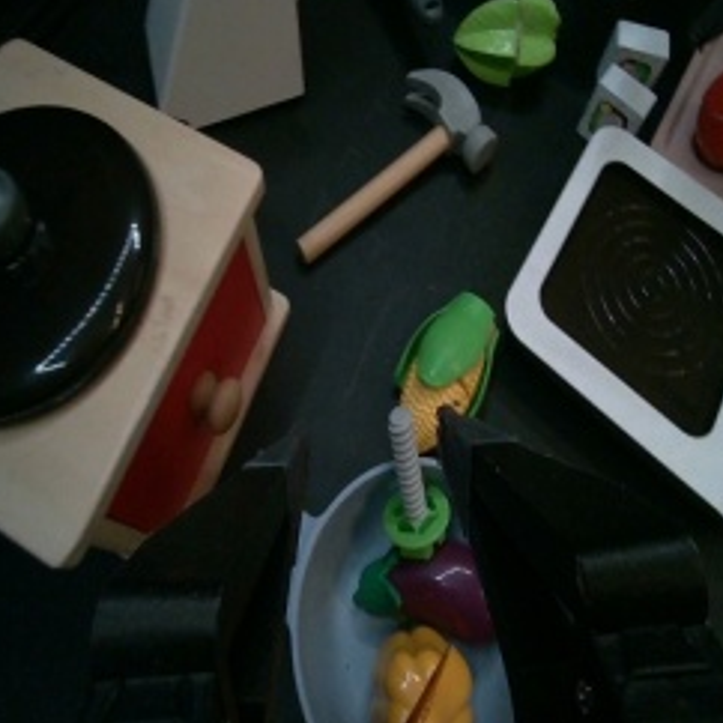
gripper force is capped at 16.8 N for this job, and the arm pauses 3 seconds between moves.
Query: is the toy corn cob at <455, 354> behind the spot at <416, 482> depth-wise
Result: yes
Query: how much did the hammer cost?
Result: can't tell from a photo
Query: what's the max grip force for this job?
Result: the grip force is capped at 16.8 N.
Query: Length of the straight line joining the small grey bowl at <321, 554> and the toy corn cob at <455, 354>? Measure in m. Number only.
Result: 0.116
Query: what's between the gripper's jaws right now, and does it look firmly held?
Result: a grey threaded rod, doesn't look firmly held
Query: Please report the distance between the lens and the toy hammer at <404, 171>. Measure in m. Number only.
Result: 0.347
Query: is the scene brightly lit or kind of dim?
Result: pretty dim
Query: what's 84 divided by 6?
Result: 14
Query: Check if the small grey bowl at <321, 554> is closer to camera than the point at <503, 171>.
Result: yes
